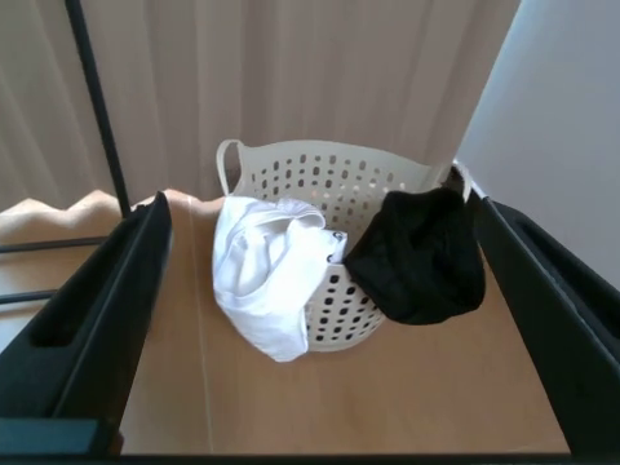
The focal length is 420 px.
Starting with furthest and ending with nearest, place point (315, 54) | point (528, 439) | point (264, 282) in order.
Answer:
point (315, 54)
point (528, 439)
point (264, 282)

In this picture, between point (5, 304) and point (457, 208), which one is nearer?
point (457, 208)

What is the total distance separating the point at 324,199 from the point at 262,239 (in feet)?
1.33

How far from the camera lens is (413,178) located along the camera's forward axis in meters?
0.92

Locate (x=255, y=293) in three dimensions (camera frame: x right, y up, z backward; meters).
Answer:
(-0.081, -0.092, -0.625)

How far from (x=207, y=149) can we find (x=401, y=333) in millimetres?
669

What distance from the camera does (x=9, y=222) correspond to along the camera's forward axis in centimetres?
110.0

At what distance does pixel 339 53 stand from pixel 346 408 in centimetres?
80.2

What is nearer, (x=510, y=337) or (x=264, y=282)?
(x=264, y=282)

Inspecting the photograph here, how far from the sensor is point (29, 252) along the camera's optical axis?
1.04 m

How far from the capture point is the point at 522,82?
1068 mm

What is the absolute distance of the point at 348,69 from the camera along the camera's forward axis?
1.05 meters

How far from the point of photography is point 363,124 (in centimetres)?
118.5

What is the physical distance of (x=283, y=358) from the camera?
2.327 ft

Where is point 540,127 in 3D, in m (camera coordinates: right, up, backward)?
(0.557, 0.254, -1.034)

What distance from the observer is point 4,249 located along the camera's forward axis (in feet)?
3.34

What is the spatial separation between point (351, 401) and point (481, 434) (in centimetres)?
25.8

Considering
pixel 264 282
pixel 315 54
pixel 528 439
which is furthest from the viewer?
pixel 315 54

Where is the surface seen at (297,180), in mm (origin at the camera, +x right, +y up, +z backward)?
(-28, 122, -992)

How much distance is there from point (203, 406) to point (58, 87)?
0.78m

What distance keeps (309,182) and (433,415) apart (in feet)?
1.86

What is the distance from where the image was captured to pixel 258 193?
0.92 metres

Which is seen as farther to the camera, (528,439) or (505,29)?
(505,29)
